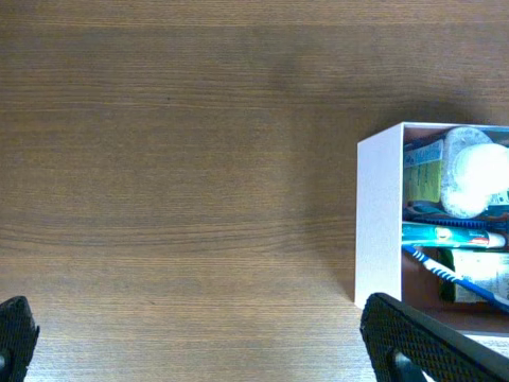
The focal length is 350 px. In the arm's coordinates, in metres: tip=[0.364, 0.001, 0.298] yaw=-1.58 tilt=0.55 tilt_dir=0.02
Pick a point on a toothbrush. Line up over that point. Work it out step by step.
Toothbrush: at (448, 275)
Going straight down, the gripper lands at: (208, 246)
Gap right in the picture ≈ 0.261 m
Gap up in the picture ≈ -0.028 m
Picture right, in the arm's axes = (cos(yaw), sin(yaw)) = (cos(-1.58), sin(-1.58)) = (-0.009, -1.000)
Picture up, in the arm's axes = (-sin(yaw), cos(yaw)) = (1.000, -0.009)
Move = gap right × picture right + gap up × picture up = 0.261 × (-0.009, -1.000) + (-0.028) × (1.000, -0.009) = (-0.030, -0.261) m
New position = tip + move = (0.364, 0.001) + (-0.030, -0.261) = (0.334, -0.260) m
Length of the move = √((-0.030)² + (-0.261)²) = 0.263 m
Lined up before moving (within 0.02 m)? 0.263 ≥ 0.02, so no
